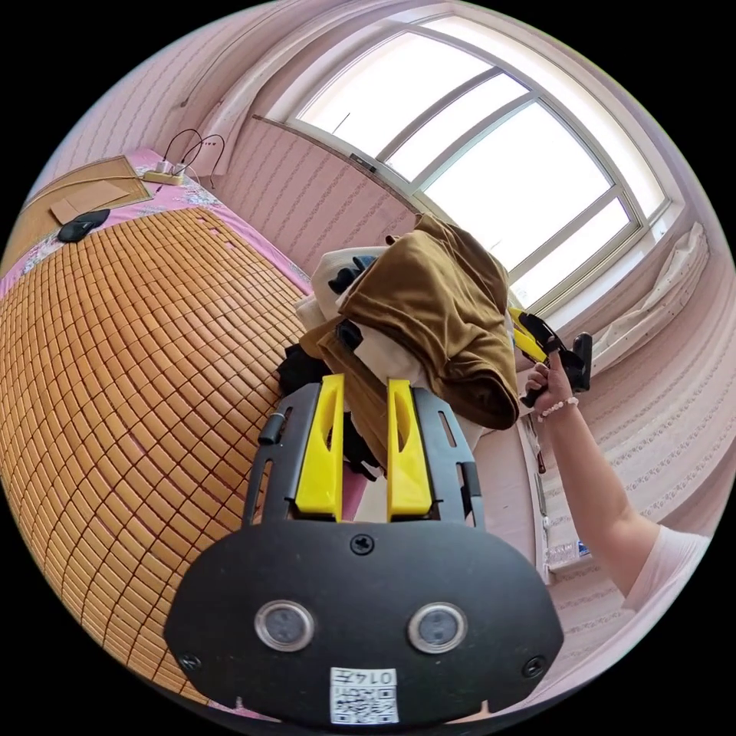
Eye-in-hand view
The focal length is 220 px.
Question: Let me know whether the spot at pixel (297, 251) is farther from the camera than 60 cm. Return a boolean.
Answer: true

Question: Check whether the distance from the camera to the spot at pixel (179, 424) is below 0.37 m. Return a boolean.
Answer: true

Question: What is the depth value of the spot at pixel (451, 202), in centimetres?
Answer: The distance from the camera to the spot at pixel (451, 202) is 92.6 cm.

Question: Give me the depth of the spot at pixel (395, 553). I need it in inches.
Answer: The camera sees the spot at pixel (395, 553) at a depth of 1.7 in.

